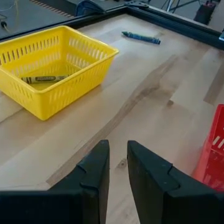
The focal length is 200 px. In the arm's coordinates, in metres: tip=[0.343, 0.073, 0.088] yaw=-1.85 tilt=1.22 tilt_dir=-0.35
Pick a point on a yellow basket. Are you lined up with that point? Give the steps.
Yellow basket: at (49, 65)
Going straight down, the gripper lands at: (92, 221)
Offset right in the image: about -0.081 m
Offset up in the image: about 0.229 m
Image right, in the arm's axes = (cos(yaw), sin(yaw)) = (cos(-1.85), sin(-1.85)) = (-0.276, -0.961)
Image up, in the arm's axes = (-sin(yaw), cos(yaw)) = (0.961, -0.276)
Move = offset right * image right + offset up * image up = -0.081 * (-0.276, -0.961) + 0.229 * (0.961, -0.276) = (0.242, 0.015) m
Goal = tip + move = (0.343, 0.073) + (0.242, 0.015) = (0.585, 0.088) m
Length of the move = sqrt(0.242^2 + 0.015^2) = 0.242 m
Lined up (within 0.02 m)? 0.242 >= 0.02, so no
